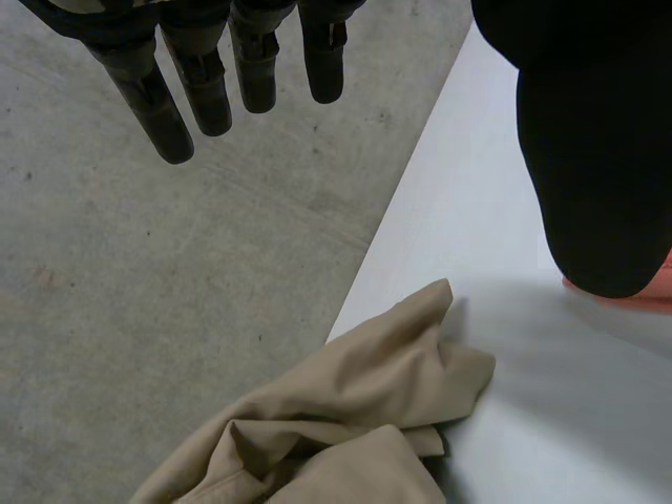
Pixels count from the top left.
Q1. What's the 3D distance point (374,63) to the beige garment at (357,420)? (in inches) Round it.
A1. 25 inches

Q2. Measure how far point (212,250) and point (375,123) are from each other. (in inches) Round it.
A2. 14 inches

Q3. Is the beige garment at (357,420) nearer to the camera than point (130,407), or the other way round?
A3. the beige garment at (357,420)

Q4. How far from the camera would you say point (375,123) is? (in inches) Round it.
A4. 28 inches

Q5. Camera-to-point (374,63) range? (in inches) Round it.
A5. 28 inches

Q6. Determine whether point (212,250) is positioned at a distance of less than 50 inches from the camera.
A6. yes

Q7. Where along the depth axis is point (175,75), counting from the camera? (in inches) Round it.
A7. 24 inches

